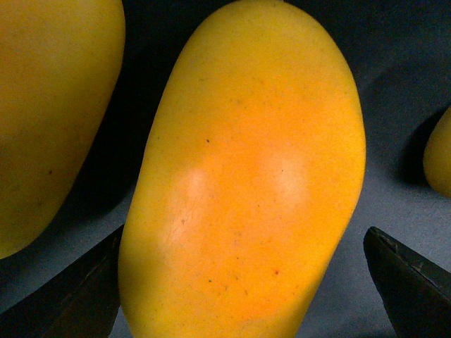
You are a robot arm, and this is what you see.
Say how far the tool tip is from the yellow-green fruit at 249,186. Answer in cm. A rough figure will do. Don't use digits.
Four centimetres
